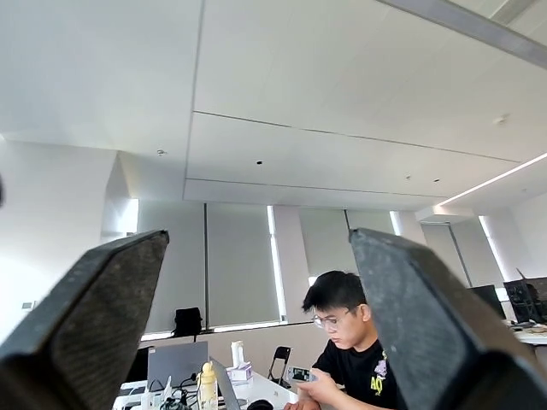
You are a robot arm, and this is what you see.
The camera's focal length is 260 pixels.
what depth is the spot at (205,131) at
About 213.0 centimetres from the camera.
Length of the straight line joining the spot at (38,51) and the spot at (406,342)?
Just about 212.3 centimetres.
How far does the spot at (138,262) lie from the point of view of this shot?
Maybe 7.7 centimetres.
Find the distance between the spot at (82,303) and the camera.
Roughly 5.9 centimetres from the viewpoint.
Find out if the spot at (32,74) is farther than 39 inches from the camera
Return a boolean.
True
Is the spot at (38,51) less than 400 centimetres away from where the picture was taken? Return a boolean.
True
